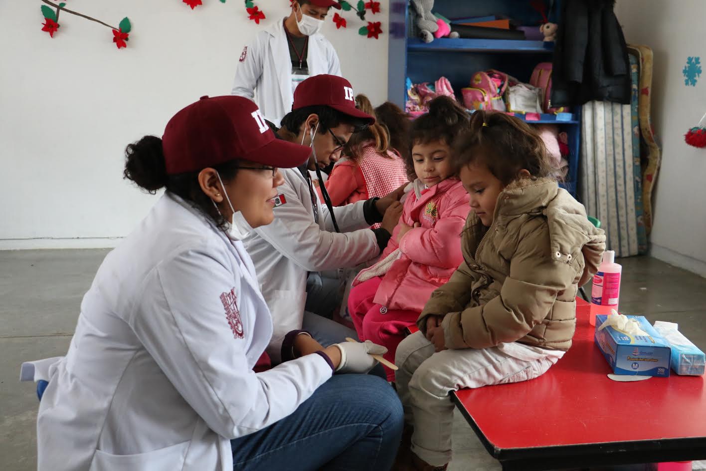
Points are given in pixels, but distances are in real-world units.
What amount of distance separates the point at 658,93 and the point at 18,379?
4673mm

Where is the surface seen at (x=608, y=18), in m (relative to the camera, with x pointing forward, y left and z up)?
(4.34, -1.87, 1.59)

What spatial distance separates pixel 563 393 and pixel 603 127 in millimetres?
3746

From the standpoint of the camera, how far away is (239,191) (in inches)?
50.2

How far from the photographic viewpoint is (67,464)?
112 centimetres

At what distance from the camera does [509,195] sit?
4.73 ft

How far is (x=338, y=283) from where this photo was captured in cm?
241

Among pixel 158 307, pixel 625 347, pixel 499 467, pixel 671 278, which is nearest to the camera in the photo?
pixel 158 307

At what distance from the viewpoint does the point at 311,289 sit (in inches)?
90.4

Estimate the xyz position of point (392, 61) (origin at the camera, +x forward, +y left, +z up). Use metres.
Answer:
(4.94, -0.33, 1.44)

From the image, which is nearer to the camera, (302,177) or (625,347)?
(625,347)

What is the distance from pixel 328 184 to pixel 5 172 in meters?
3.57

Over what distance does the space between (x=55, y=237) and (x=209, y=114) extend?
4.62 metres

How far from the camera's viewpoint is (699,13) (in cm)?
409

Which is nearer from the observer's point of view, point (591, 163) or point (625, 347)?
point (625, 347)

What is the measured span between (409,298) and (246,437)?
2.70 feet

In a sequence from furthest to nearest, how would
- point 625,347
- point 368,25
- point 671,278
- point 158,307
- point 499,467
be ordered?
point 368,25 > point 671,278 > point 499,467 > point 625,347 > point 158,307

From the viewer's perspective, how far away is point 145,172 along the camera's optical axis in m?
1.24

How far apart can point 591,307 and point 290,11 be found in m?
3.88

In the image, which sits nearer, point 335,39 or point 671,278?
point 671,278

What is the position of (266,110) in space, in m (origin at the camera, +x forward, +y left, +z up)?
(4.20, 0.61, 0.88)

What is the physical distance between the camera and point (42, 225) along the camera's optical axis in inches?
203

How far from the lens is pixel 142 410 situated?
3.69 ft
